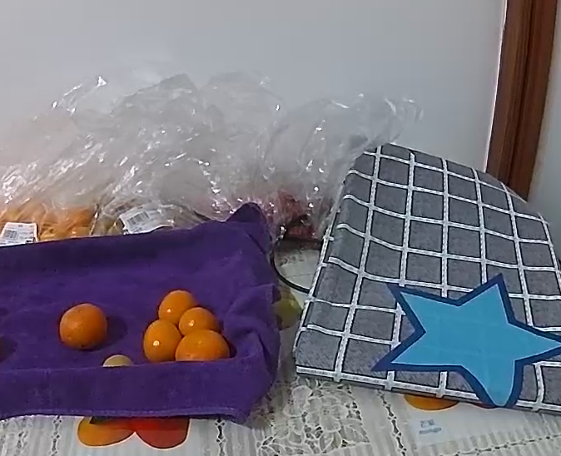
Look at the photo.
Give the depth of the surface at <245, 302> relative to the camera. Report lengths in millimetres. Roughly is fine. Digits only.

396

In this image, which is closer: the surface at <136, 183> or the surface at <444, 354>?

surface at <444, 354>

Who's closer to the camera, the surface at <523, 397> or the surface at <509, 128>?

surface at <523, 397>

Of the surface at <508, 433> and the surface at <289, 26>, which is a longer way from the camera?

surface at <289, 26>

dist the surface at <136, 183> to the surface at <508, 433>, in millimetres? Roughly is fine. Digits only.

467

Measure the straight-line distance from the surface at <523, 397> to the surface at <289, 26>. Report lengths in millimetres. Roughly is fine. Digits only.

503

